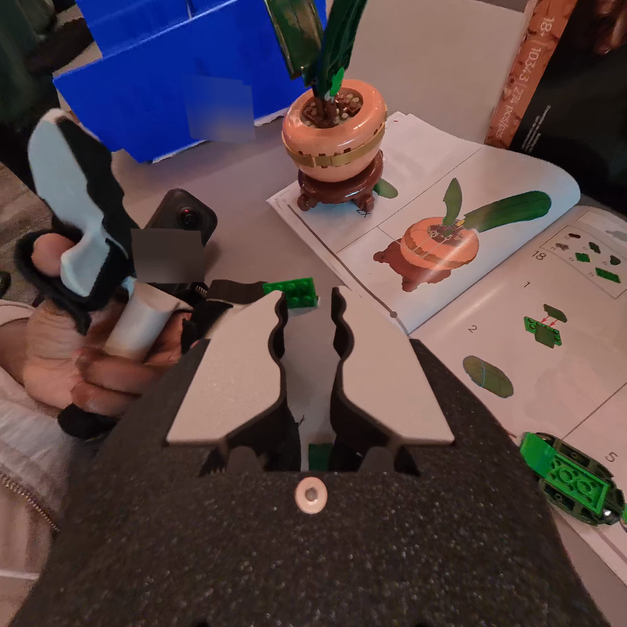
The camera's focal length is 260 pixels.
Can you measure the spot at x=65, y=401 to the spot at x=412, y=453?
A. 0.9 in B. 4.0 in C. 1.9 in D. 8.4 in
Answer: D
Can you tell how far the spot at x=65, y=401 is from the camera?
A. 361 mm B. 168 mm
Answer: B
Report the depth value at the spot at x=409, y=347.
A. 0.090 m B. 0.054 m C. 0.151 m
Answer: A
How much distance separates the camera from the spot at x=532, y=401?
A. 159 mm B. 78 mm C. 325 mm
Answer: A
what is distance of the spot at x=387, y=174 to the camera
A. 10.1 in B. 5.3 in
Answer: A
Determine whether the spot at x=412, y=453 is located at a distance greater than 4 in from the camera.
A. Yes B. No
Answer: B
